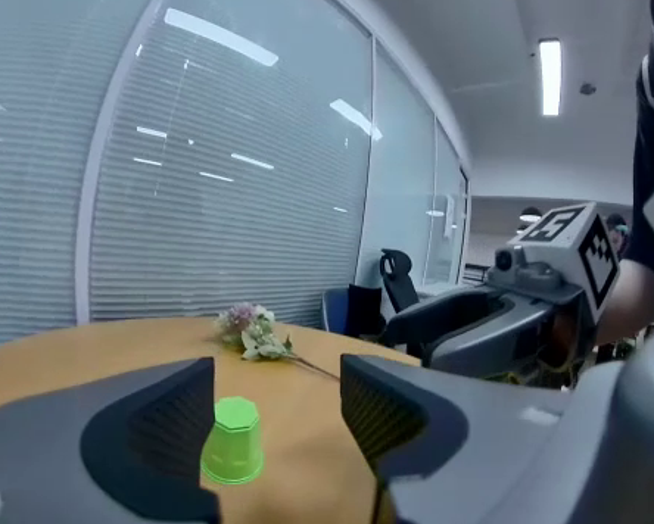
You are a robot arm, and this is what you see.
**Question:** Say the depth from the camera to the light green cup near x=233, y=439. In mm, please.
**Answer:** Close to 168 millimetres.

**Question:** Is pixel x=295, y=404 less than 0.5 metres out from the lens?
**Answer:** Yes.

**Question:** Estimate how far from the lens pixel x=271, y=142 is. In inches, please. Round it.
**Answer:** Close to 27 inches.

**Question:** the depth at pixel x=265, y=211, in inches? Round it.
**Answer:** It's about 28 inches away.

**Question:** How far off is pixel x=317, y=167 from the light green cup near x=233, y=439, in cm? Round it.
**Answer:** ~89 centimetres

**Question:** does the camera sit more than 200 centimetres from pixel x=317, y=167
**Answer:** No.

